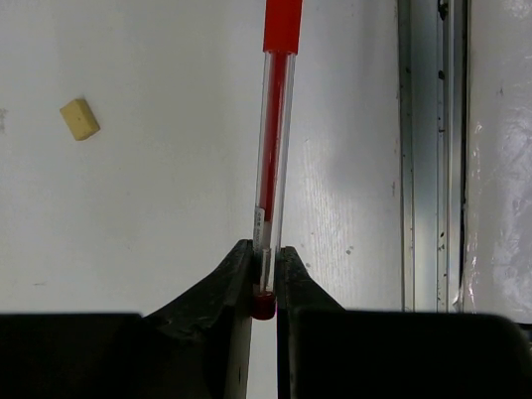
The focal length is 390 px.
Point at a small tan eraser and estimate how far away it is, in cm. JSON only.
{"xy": [77, 115], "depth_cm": 35.9}
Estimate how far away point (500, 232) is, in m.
0.311
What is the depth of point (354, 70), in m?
0.313
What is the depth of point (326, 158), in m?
0.332
